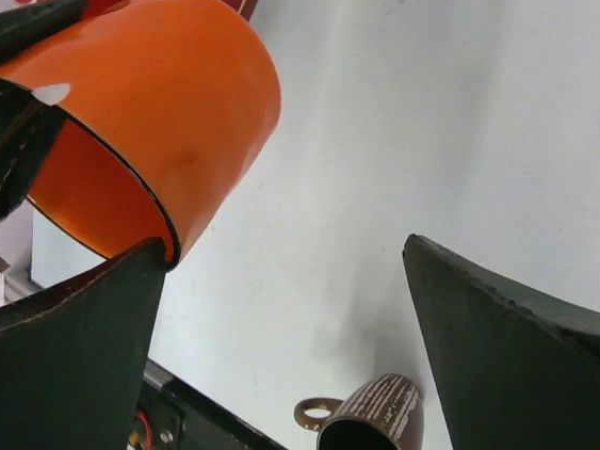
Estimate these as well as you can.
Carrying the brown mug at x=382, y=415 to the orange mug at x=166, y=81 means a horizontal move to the left in the frame.
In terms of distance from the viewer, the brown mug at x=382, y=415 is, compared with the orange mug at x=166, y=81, farther.
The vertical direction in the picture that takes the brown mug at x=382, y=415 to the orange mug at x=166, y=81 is up.
